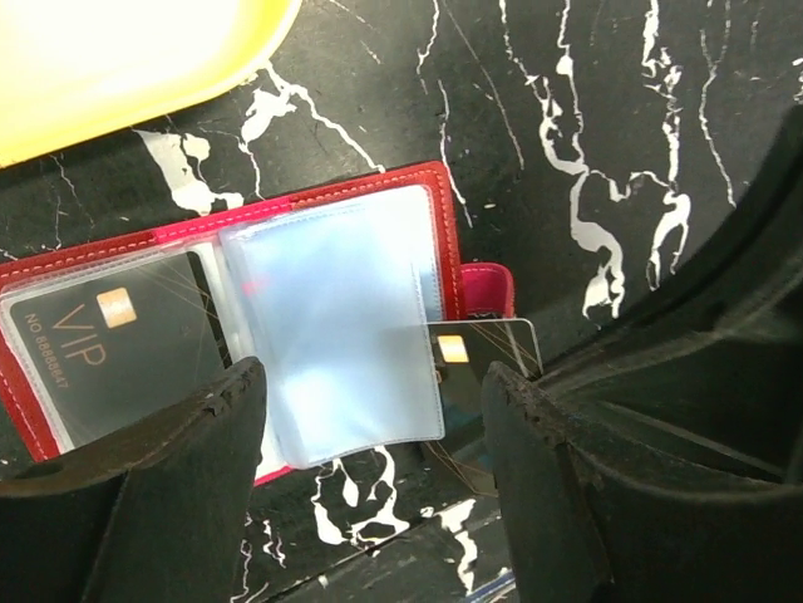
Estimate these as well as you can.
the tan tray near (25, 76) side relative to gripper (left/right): left
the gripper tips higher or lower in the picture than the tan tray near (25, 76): lower
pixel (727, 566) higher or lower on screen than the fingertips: lower
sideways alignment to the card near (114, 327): 3.3 in to the left
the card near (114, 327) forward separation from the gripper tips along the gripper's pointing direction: 0.9 in
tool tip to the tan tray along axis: 2.2 in
